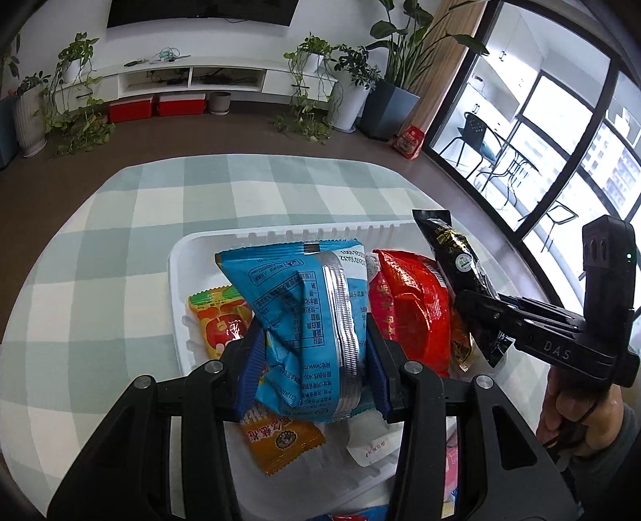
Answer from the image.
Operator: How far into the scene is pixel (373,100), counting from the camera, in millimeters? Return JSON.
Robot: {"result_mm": 1740}
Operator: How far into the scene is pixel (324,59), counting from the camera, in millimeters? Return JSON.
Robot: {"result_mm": 1403}
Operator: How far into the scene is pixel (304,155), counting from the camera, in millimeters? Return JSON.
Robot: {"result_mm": 1406}
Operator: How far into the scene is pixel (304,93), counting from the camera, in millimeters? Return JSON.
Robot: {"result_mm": 1476}
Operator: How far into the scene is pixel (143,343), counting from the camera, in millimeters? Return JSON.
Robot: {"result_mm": 142}
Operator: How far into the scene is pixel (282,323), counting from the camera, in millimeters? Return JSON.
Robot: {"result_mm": 109}
